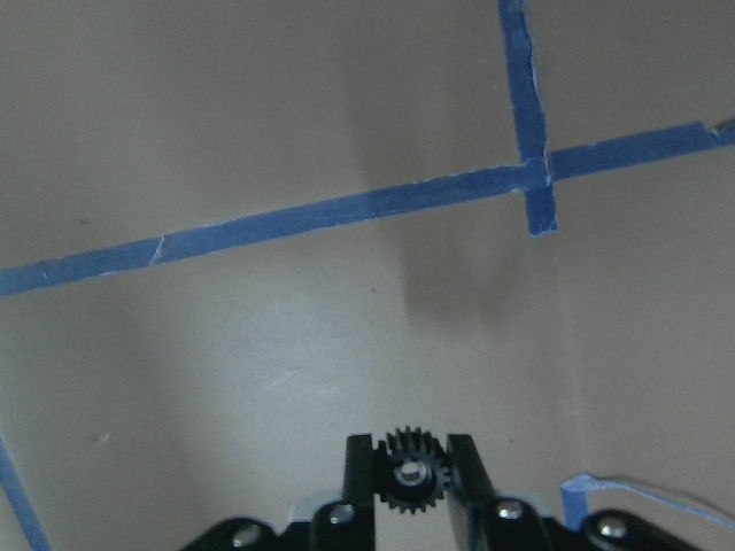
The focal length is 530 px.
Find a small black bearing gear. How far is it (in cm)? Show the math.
Position in the image: (411, 465)
Edge pixels: (406, 427), (416, 509)
Span in pixels = √((416 - 406)² + (509 - 427)²) = 83 px
True span ≈ 2.2 cm
Depth = focal length · true span / span in pixels = 530 · 2.2 / 83 = 14.0 cm
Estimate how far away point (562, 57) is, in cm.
17.0
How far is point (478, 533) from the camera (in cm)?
11.3
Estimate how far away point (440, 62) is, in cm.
17.3
